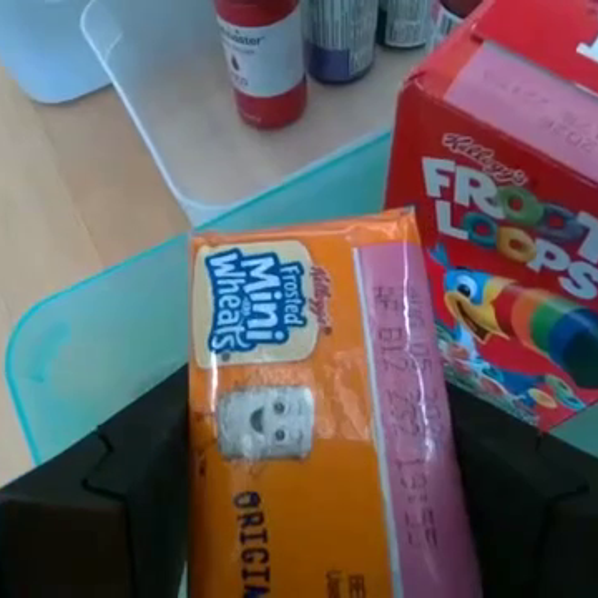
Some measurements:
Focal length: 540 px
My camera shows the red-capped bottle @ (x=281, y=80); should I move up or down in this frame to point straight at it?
Up.
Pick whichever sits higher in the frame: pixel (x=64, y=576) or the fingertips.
The fingertips.
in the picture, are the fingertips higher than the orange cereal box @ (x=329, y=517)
Yes.
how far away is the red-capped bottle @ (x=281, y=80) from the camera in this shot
0.234 m.
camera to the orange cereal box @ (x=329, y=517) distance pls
0.074 m.
